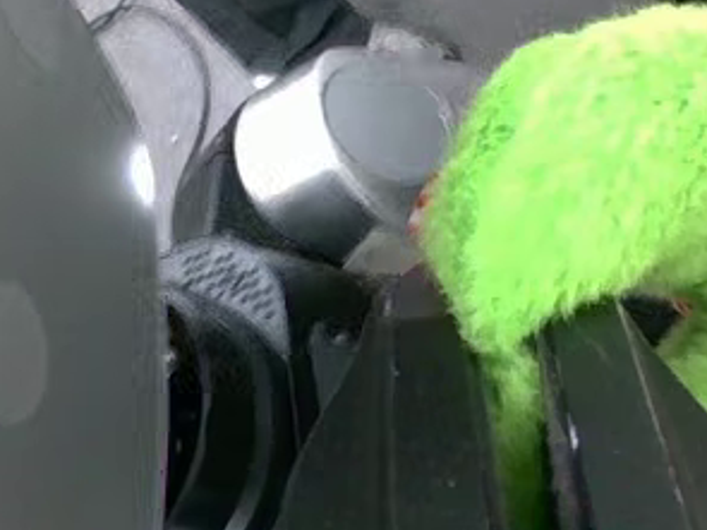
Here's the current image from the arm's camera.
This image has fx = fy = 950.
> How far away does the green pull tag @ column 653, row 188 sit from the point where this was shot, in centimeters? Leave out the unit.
7.7
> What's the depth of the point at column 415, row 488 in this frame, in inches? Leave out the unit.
2.5
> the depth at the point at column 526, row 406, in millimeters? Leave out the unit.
73
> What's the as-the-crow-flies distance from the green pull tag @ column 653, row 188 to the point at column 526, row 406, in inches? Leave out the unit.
0.8
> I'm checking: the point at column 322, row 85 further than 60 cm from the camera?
no
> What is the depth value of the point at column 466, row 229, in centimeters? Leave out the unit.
7.7
